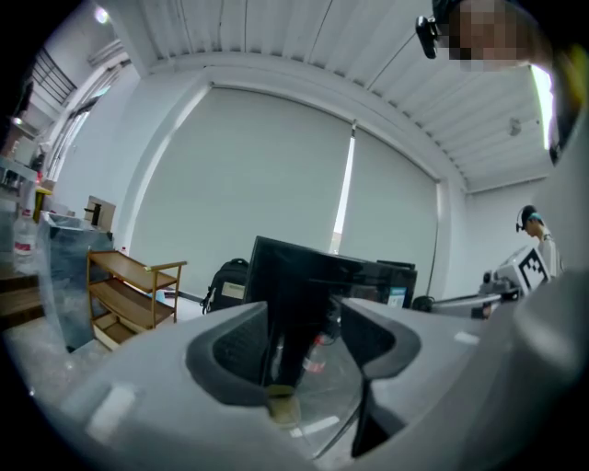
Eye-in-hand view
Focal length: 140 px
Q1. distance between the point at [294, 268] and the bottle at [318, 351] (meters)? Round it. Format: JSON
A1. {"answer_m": 0.17}

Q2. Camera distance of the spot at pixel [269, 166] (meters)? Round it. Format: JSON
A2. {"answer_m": 1.09}

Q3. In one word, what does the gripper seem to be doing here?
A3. Grasping

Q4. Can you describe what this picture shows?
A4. A fisheye view over dark gripper jaws shows a bright room with pale blinds, a black screen-like panel, a wooden shelf cart and people wearing head-mounted gear.

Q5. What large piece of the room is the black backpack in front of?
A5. The pale window blinds

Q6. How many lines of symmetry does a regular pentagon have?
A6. Five lines

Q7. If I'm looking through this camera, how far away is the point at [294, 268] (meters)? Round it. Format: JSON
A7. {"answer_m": 0.19}

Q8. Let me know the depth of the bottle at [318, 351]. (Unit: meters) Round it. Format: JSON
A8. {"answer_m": 0.20}

